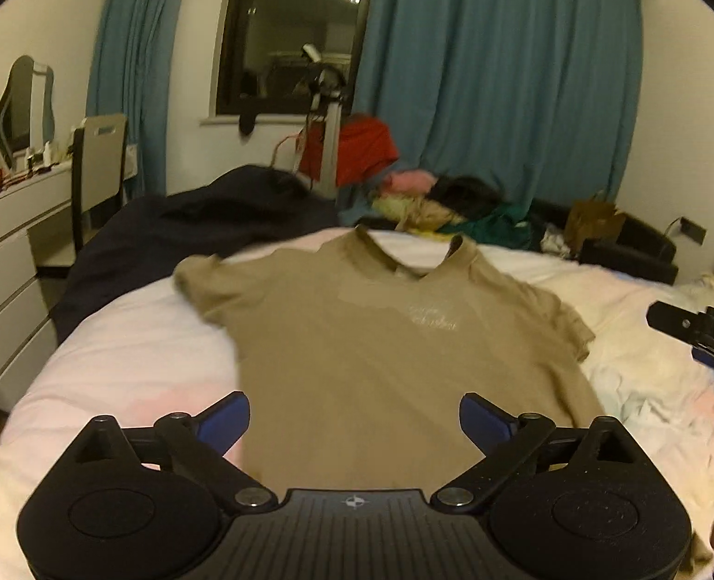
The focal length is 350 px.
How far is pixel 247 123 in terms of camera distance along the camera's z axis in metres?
1.503

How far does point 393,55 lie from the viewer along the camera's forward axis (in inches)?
50.86

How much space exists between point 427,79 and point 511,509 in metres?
1.678

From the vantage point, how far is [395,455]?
254 millimetres

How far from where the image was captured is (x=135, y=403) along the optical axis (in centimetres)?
25.6

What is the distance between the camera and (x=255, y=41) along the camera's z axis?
4.595 feet

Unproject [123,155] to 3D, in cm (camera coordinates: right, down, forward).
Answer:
(-96.8, -58.2, 111.7)

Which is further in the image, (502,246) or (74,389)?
(502,246)

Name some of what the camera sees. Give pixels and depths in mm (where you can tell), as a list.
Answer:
- tan T-shirt [366,343]: 375 mm
- black garment [191,222]: 501 mm
- bed [121,352]: 309 mm
- white dresser [10,269]

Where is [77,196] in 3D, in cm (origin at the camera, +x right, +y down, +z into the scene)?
(-96.7, -34.4, 86.8)

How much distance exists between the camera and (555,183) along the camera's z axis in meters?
1.613

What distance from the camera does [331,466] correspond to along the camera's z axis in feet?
0.787

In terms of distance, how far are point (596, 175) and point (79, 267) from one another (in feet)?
7.395

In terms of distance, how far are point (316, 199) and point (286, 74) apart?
1.263 m

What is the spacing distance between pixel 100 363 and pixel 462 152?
1.655 m

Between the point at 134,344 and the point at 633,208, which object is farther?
the point at 633,208

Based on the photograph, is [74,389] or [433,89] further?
[433,89]

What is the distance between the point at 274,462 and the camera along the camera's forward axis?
238mm
